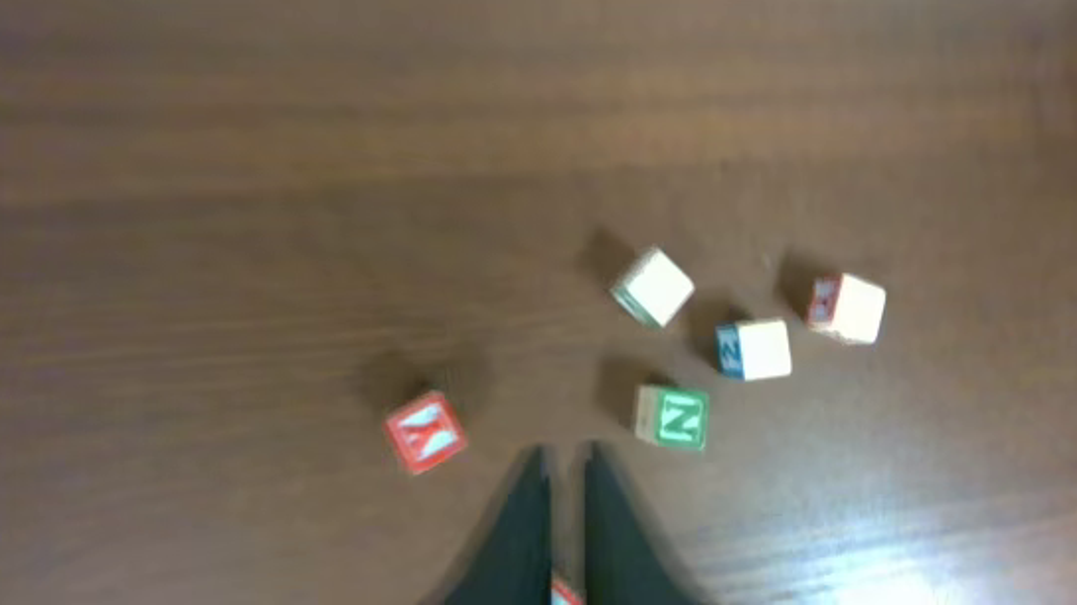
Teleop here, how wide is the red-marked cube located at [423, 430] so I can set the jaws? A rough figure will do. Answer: 32 mm
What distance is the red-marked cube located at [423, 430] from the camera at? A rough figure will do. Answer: 320 mm
